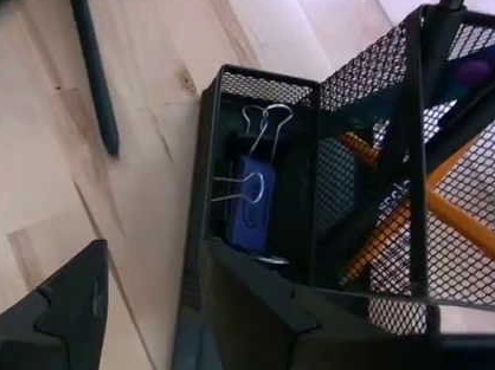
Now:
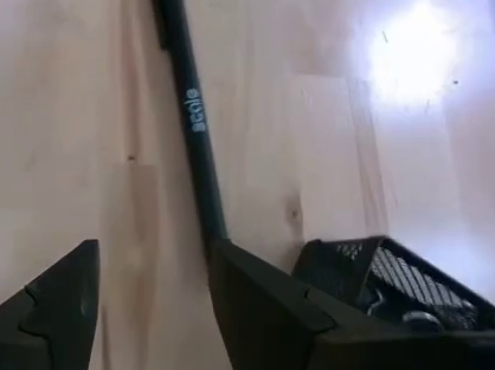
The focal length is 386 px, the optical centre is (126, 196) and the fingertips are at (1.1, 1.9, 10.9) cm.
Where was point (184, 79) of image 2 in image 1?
[79, 8]
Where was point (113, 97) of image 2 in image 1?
[29, 52]
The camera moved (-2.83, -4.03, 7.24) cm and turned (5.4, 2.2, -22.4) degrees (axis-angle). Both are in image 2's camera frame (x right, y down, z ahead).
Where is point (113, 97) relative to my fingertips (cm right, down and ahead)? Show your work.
Match in image 1: (29, 52)
Lens distortion: small
Corrected for the turn = (29, 52) rotated by (-5.4, -2.2, 22.4) degrees = (71, 63)
Shift in x = 71 - 113 = -42 px
Pixels from centre = 71 - 126 = -55 px
Depth = (focal length * move right - pixels from centre * move ahead) / shift = (386 * (-2.83) - (-55) * 7.24) / (-42) = (-1092.38 - (-398.2)) / (-42) = -694.18 / (-42) = 16.5 cm
Right of the camera = (x - centre x) * depth / focal length = (113 - 126) * 16.5 / 386 = -0.6 cm
Down from the camera = (y - centre y) * depth / focal length = (97 - 196) * 16.5 / 386 = -4.2 cm
Offset = (right, down, depth) - fingertips = (-0.6, -4.2, 16.5) - (1.1, 1.9, 10.9) = (-1.7, -6.1, 5.6) cm
Between the fingers? no
